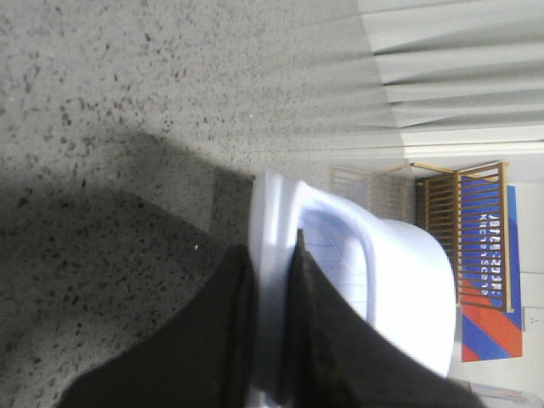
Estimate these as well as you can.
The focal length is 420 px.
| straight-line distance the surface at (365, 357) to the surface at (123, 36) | 13.5 centimeters. |
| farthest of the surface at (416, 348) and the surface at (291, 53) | The surface at (291, 53). |
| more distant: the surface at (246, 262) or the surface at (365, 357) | The surface at (246, 262). |
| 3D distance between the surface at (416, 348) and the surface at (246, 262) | 9.8 centimeters. |
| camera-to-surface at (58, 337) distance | 12.5 centimeters. |
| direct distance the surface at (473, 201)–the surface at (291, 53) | 119.2 centimeters. |
